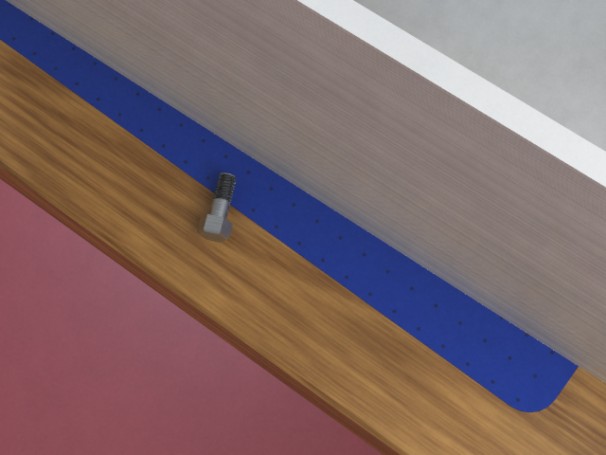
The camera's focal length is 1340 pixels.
Depth reading at the bolt @ column 219, row 211? Tell me briefly.
Estimated at 22.6 in.
Find the depth of the spot at column 552, row 161. Tell me briefly.
About 16.2 in.
which is deeper the spot at column 184, row 395 or the spot at column 445, row 42
Tell me briefly.
The spot at column 184, row 395 is further.
Estimate how far from the lens the spot at column 57, row 215 is. Tell me briefly.
The camera is 23.8 in from the spot at column 57, row 215.
Tell me the distance between the spot at column 184, row 395 and the bolt @ column 219, row 211. Tell me briefly.
Best guess: 28.5 in.
Give me the range from the camera to the spot at column 572, row 124. Tell me briefly.
Estimated at 23.4 in.
Compute the norm of the vector from the spot at column 452, row 398 to the spot at column 57, row 215. Tell me briefly.
They're about 7.7 in apart.
